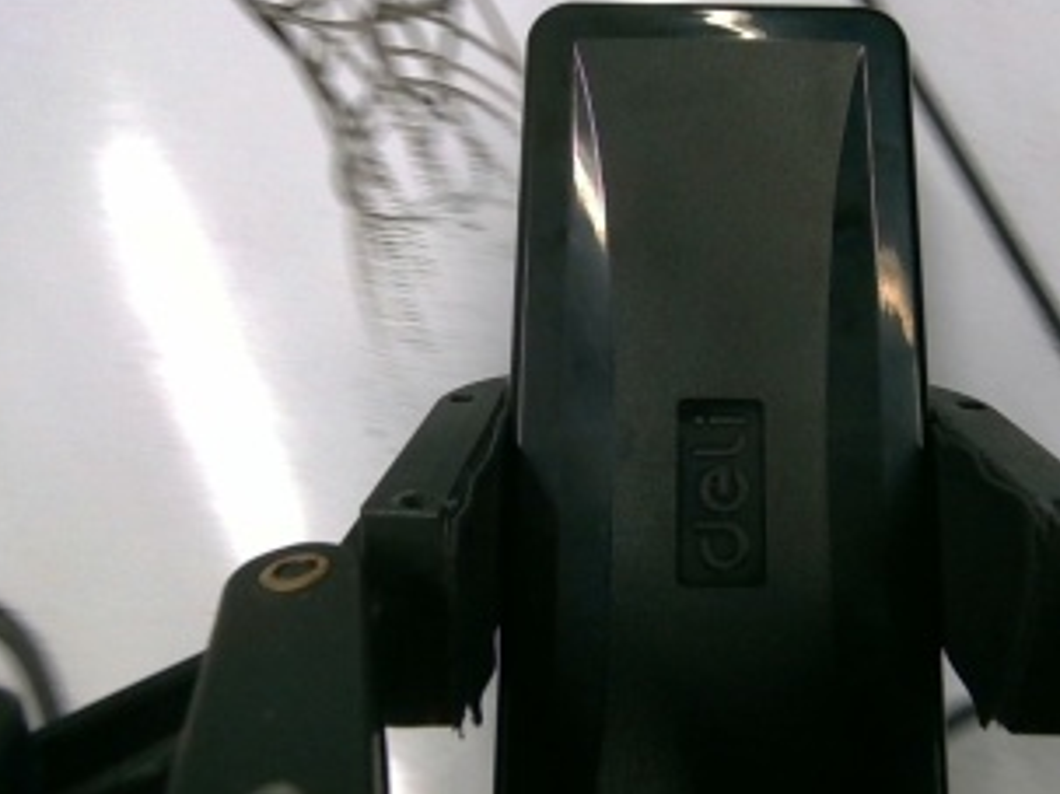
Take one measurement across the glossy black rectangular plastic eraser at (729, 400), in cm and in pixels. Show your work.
True size ≈ 4.3 cm
Endpoints: (516, 400), (921, 400)
Apparent size = 921 − 516 = 405 px
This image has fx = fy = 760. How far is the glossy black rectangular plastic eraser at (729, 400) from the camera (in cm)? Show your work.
Depth = focal length × true size / apparent size = 760 × 4.3 / 405 = 8.1 cm
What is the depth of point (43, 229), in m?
0.119
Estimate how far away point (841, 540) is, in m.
0.077
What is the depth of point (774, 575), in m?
0.076
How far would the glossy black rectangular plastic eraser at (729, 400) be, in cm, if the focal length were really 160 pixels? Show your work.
Depth = focal length × true size / apparent size = 160 × 4.3 / 405 = 1.7 cm
